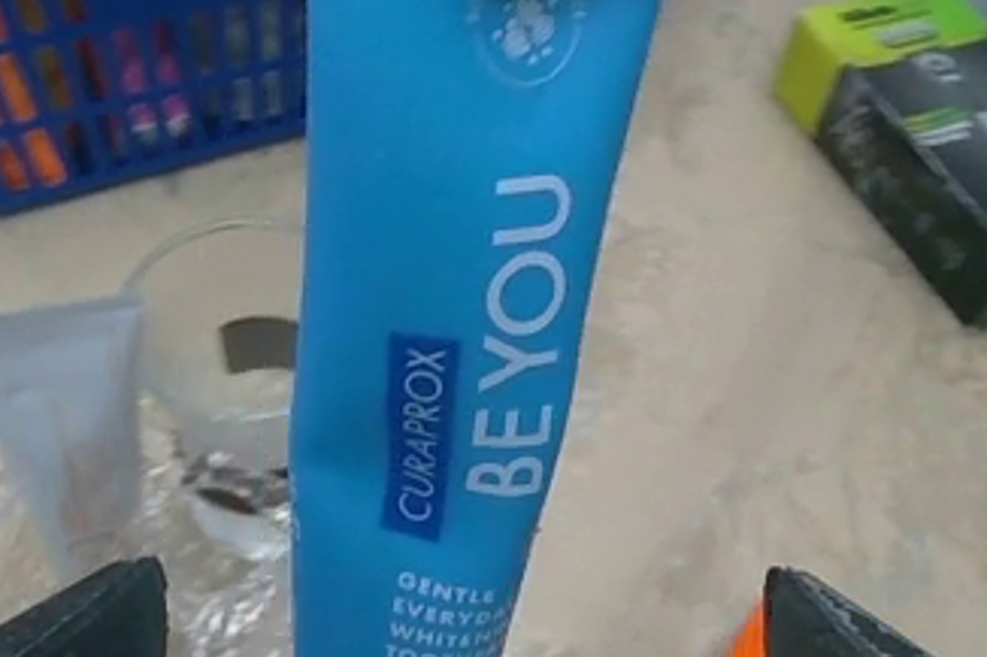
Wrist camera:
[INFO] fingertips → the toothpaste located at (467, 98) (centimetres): 6
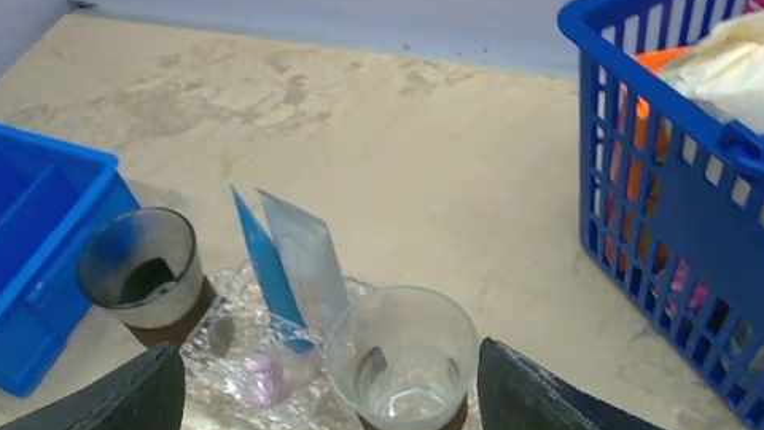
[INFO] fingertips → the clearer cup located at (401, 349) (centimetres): 25
